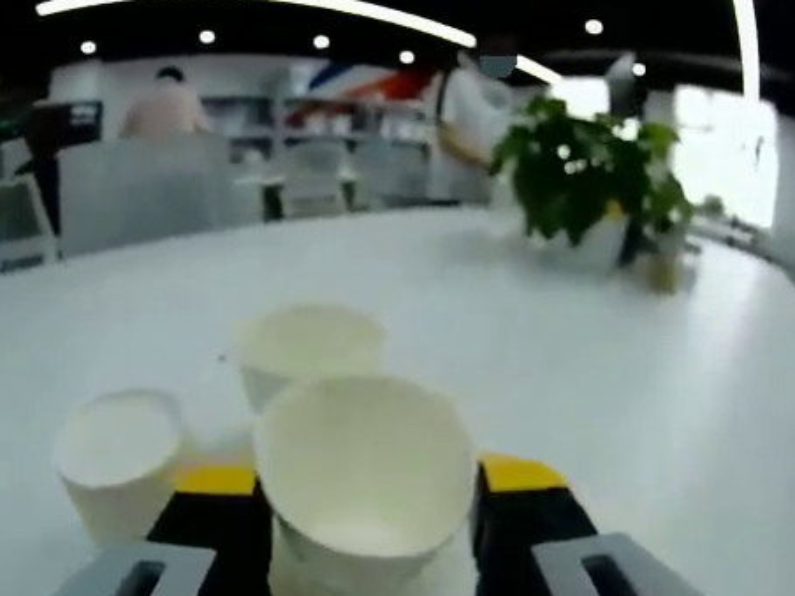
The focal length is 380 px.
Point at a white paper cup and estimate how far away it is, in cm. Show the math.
Position in the image: (305, 341)
Edge pixels: (240, 371), (376, 323)
Size in pixels = sqrt((376 - 240)**2 + (371 - 323)**2) = 144 px
Actual size ~ 6.8 cm
Depth = focal length * actual size / size in pixels = 380 * 6.8 / 144 = 17.9 cm
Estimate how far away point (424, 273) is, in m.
0.540
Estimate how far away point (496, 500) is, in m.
0.079
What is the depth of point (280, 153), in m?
4.828
